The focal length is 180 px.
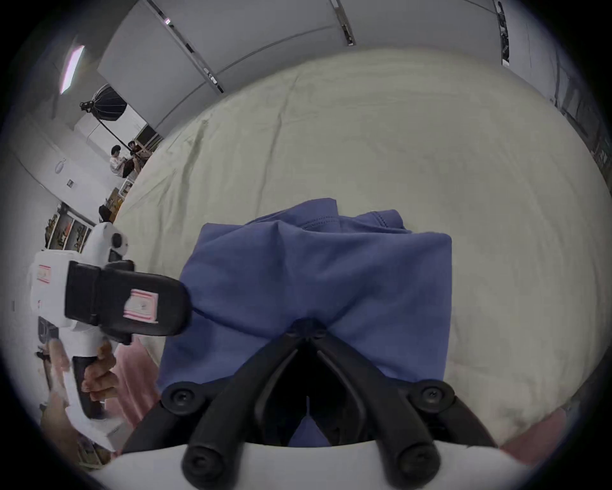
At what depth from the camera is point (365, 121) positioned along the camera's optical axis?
0.170 metres

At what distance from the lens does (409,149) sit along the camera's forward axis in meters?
0.136

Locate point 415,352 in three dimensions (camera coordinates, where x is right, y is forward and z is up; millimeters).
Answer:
(65, 82, -62)

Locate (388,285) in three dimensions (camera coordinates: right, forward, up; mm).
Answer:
(48, 98, -24)

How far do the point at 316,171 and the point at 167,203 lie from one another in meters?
0.309

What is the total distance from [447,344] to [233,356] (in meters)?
0.143

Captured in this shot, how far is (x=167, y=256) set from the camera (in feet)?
0.698

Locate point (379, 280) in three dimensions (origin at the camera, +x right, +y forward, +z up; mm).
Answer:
(43, 99, -20)

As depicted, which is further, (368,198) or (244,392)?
(368,198)

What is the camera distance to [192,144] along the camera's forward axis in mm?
377

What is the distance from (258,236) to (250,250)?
0.037ft

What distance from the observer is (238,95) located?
0.458m

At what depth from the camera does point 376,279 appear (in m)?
0.099

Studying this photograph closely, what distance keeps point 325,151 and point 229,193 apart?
12.3cm

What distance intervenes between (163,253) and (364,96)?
37.4cm

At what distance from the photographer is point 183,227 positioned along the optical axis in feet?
0.723

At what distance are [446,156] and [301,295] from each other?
0.174 m

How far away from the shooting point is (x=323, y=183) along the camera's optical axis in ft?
0.509

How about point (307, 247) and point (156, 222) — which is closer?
point (307, 247)

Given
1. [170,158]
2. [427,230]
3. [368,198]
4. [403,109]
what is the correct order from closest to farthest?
1. [427,230]
2. [368,198]
3. [403,109]
4. [170,158]

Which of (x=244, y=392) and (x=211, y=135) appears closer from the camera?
(x=244, y=392)

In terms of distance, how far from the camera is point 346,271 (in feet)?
0.338

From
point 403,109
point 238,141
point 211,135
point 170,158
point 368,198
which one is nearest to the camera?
point 368,198
